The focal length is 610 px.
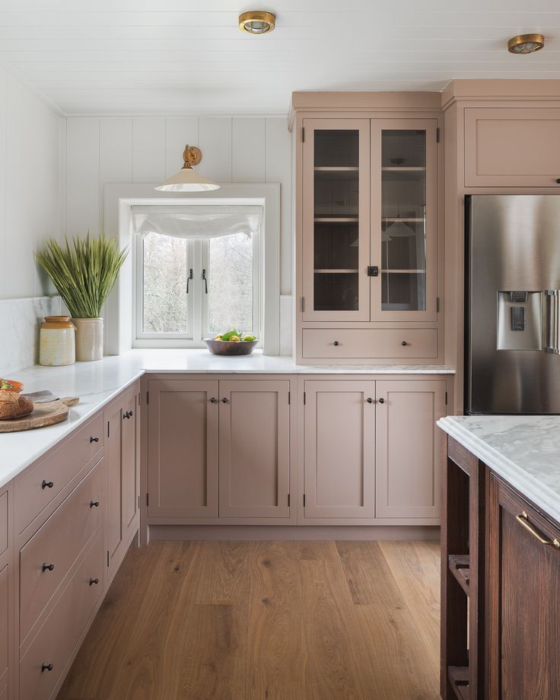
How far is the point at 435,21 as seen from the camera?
2414mm

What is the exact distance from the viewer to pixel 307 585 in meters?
2.72

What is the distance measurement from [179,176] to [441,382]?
67.7 inches

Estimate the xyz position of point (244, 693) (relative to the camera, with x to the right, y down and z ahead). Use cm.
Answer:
(-11, 111, 197)

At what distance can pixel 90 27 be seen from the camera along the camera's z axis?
2.44 metres

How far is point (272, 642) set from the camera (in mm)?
2270

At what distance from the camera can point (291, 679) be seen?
6.73 ft

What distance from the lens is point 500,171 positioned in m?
3.05

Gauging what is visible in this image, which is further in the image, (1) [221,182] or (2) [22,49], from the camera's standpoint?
(1) [221,182]

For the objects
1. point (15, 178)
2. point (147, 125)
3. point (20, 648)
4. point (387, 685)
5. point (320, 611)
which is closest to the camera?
point (20, 648)

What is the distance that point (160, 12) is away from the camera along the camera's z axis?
231 cm

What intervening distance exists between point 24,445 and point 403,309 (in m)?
2.19

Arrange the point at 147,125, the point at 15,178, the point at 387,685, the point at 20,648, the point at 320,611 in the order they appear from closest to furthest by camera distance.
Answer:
the point at 20,648 → the point at 387,685 → the point at 320,611 → the point at 15,178 → the point at 147,125

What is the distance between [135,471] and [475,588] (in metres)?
1.91

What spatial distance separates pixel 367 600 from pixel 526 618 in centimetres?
139

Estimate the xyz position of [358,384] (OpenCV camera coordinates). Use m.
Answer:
(0.40, 0.18, 3.14)

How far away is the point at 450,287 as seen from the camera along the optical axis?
316 cm

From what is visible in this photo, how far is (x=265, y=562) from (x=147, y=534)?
0.67 m

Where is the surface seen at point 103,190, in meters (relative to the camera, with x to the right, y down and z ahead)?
(-1.07, -0.96, 3.68)

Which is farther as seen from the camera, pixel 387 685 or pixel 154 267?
pixel 154 267

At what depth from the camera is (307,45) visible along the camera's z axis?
262 cm

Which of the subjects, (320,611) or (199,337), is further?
(199,337)

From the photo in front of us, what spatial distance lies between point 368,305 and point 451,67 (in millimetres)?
1208
